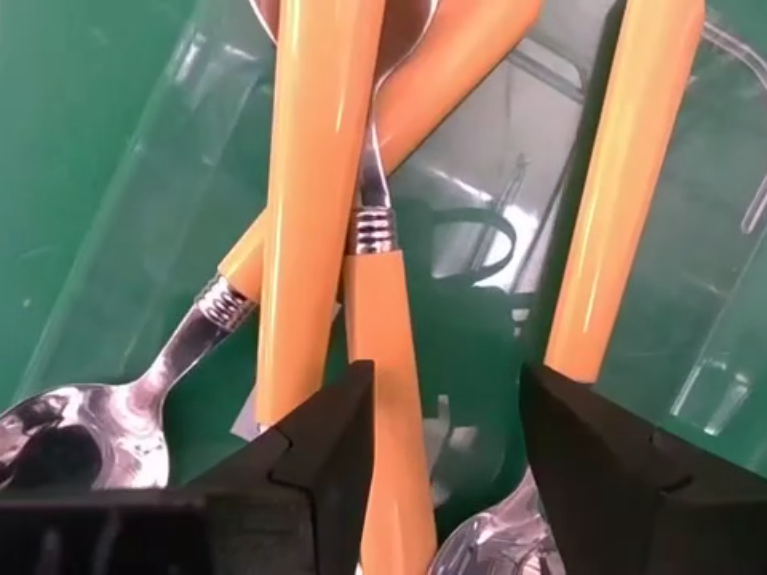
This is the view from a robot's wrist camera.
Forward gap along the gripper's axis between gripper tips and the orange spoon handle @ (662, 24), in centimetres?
About 2.1 cm
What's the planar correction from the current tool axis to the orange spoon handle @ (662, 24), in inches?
Right 1.7 in, up 2.8 in
